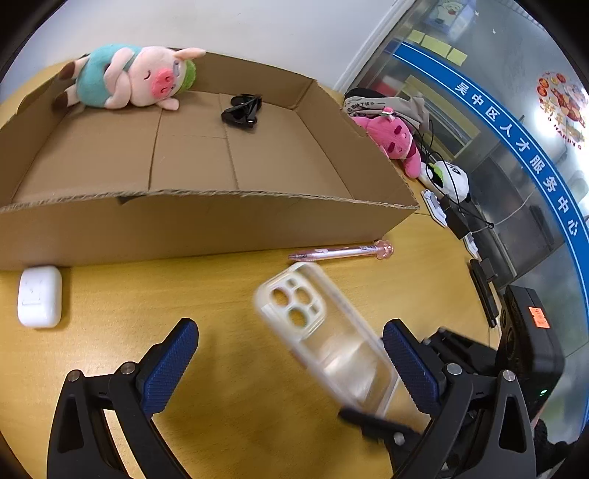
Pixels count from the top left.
Input: What's the depth to point [340, 329] in millimetres? Return JSON.
Output: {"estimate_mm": 189}
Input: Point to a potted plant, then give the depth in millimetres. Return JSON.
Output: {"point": null, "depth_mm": null}
Input: Locate the cardboard box and estimate the distance from the camera (millimetres). Return JSON.
Output: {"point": [205, 224], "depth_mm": 121}
Input: Find a pink plush. Give the pixel, then the depth in millimetres. Return JSON.
Output: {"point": [394, 140], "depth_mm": 459}
Input: Tell me the distance between the camera and the pink pen. I need it in millimetres. Return JSON.
Output: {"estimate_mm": 225}
Input: Could you estimate how far point [151, 278] is from the camera in millimetres? Return JSON.
Output: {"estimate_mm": 139}
